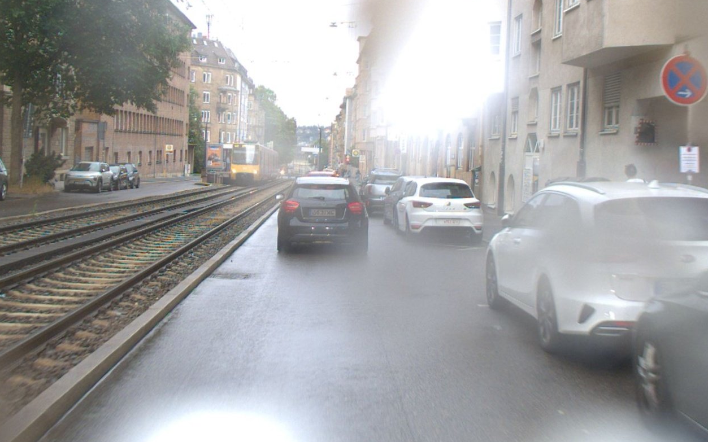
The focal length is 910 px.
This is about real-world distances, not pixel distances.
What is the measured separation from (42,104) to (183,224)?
67.1 ft

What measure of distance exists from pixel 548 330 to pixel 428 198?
1236cm

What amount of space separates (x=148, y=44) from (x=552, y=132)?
63.0 feet

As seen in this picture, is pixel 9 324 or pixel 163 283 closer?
pixel 9 324

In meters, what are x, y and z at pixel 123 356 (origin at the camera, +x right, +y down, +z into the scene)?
(-1.85, 1.04, 7.36)

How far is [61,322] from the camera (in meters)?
8.64

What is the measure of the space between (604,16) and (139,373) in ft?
47.4

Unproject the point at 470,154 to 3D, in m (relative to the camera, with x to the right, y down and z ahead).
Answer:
(5.27, -2.88, 41.46)

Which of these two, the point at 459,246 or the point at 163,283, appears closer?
the point at 163,283

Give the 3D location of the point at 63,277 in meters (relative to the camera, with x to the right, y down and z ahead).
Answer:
(-4.24, 0.78, 13.25)

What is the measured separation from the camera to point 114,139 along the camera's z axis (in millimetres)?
71800

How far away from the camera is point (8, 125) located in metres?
47.1

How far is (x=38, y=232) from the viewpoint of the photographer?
21.0 metres

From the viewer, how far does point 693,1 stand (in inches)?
682

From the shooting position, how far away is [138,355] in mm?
7822

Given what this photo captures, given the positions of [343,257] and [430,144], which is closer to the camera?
[343,257]

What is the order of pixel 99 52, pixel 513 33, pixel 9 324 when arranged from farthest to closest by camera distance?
pixel 99 52 > pixel 513 33 > pixel 9 324

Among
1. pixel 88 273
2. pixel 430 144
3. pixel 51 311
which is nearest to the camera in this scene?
pixel 51 311

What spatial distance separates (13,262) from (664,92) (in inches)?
371

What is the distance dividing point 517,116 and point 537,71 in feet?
8.00

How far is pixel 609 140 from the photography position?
2128 cm

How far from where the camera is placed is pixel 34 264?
1435 cm

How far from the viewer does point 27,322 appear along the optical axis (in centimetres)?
982
